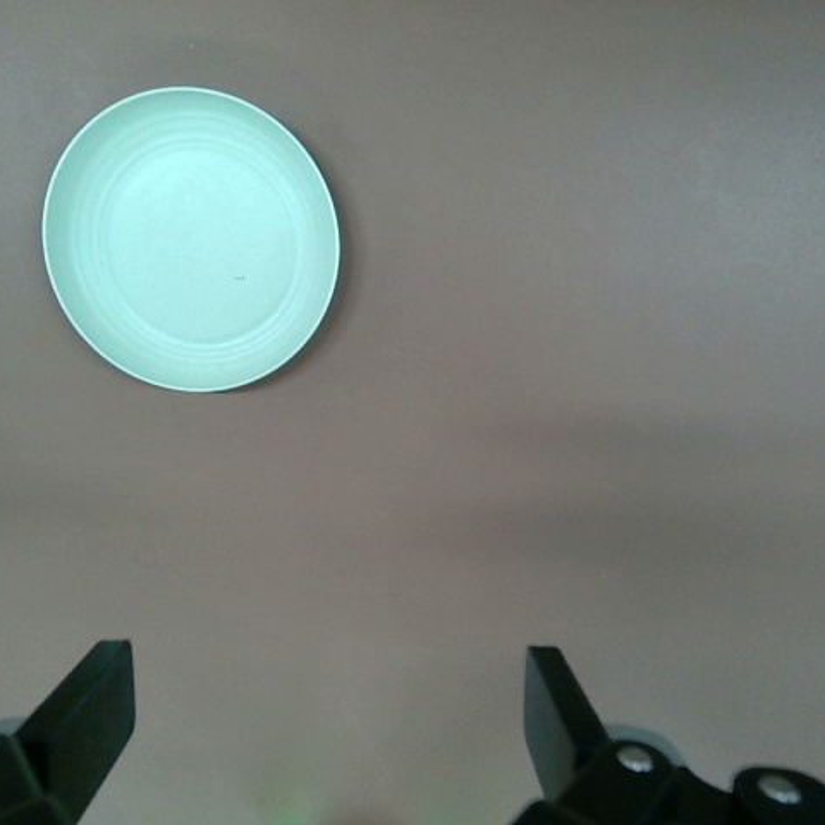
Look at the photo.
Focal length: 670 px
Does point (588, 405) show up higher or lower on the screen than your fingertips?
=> Point (588, 405) is higher in the image.
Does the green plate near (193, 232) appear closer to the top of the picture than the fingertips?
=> Yes.
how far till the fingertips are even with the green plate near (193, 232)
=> 386 mm or so.
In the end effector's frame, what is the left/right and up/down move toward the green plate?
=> 133 mm to the left and 161 mm up in the tool frame.
